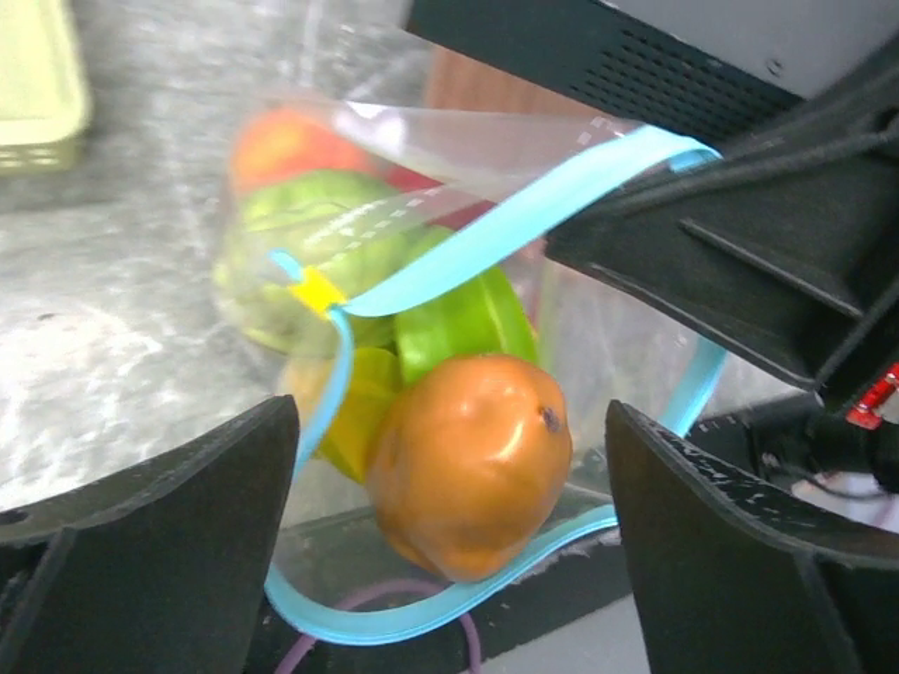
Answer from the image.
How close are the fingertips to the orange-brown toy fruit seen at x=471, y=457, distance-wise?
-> 2.9cm
